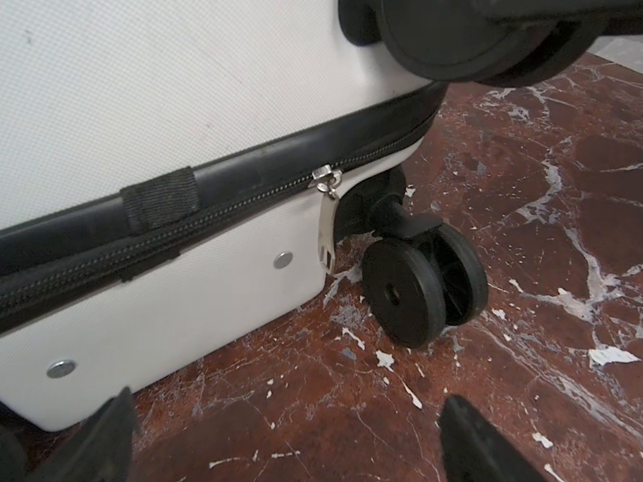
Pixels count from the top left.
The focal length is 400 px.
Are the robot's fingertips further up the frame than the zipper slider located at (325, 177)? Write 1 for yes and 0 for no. 0
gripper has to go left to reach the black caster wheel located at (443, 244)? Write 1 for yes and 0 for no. 0
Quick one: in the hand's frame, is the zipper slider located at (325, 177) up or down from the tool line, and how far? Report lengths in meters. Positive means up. 0.02
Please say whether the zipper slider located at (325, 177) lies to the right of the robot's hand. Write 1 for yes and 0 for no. 1
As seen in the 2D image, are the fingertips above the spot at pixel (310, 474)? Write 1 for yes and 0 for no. 1
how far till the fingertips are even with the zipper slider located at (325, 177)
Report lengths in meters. 0.08
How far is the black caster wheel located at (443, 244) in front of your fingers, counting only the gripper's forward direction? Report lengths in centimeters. 11
